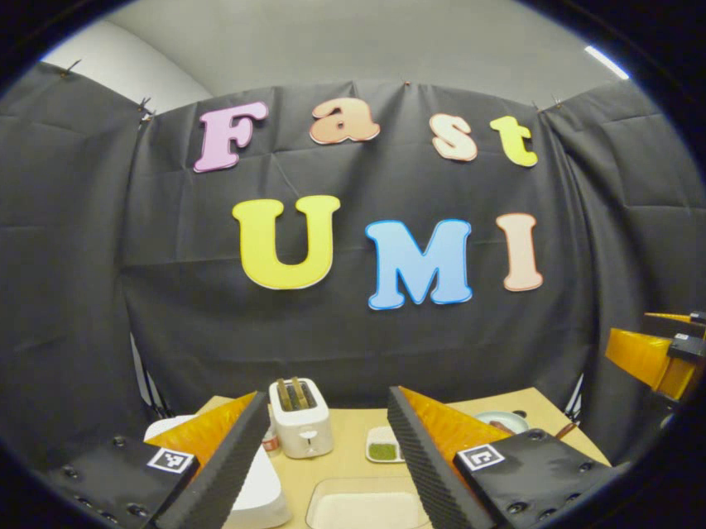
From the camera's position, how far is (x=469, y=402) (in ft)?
2.11

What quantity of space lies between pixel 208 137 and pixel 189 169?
0.455 feet

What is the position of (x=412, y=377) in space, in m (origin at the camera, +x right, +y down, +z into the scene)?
(0.177, 0.362, 0.679)

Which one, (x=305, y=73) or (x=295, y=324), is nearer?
(x=295, y=324)

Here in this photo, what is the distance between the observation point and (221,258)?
2.294 ft

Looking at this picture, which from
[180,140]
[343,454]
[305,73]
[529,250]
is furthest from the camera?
[305,73]

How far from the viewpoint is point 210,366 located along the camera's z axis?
2.322ft

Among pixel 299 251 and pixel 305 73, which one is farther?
pixel 305 73

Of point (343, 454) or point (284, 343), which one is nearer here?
point (343, 454)

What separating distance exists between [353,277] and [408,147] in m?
0.41

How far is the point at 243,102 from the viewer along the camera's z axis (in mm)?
700

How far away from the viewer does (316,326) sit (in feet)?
2.26

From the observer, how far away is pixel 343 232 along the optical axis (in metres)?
0.66

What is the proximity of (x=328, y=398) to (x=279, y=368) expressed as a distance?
18.4cm

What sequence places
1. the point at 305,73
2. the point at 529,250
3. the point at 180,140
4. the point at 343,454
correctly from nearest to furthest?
1. the point at 343,454
2. the point at 529,250
3. the point at 180,140
4. the point at 305,73

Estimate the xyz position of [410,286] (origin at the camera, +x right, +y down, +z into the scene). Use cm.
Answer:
(14.3, 6.1, 64.4)

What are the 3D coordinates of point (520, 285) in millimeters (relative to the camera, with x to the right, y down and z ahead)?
(467, 61, 628)

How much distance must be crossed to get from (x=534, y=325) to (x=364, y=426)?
1.902ft

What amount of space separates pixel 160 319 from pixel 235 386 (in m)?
0.36

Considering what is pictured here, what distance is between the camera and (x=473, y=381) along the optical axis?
0.66 m

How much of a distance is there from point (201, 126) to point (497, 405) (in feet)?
4.61

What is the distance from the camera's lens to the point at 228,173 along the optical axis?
687 mm

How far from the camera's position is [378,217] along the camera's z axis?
2.089ft
